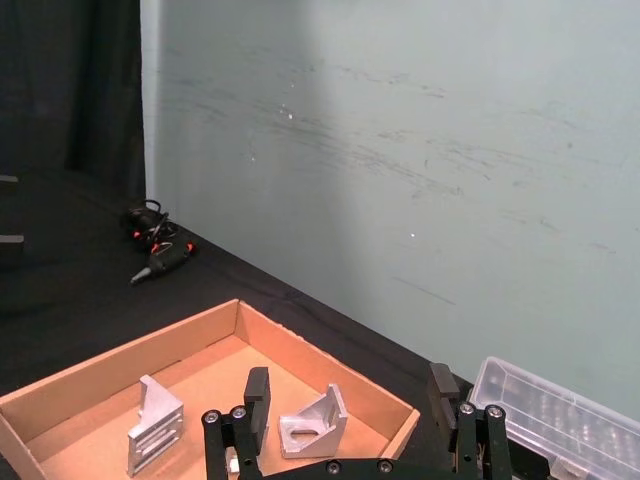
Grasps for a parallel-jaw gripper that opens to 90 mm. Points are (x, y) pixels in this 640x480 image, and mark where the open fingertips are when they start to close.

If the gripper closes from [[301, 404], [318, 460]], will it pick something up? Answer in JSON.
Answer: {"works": true}

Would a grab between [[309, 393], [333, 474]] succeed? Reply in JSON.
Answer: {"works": true}

